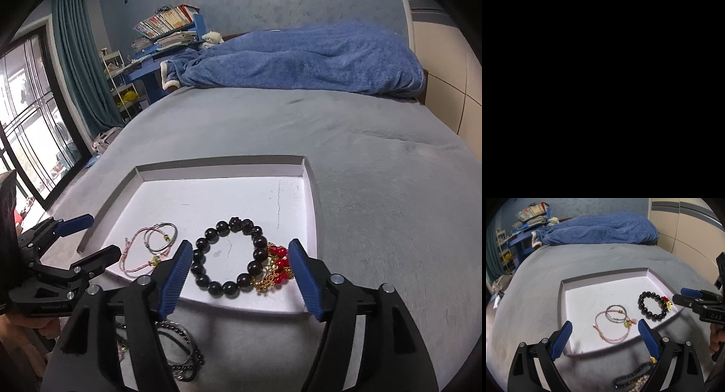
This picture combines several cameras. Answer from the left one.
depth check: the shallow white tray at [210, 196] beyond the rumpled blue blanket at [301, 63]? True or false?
false
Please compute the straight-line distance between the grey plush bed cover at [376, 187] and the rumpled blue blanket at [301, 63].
~0.736 meters
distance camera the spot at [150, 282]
~0.070 meters
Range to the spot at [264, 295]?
~0.151 meters
